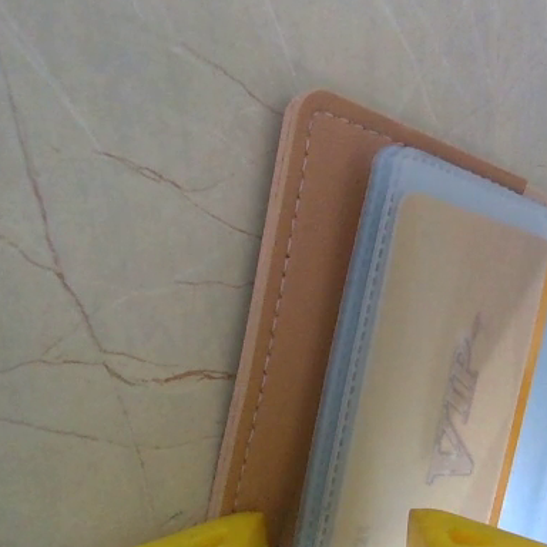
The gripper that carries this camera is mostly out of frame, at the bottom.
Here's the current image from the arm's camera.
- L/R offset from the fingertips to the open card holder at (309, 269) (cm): 0.4 left
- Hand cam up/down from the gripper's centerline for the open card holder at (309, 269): up
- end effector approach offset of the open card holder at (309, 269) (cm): 1.2
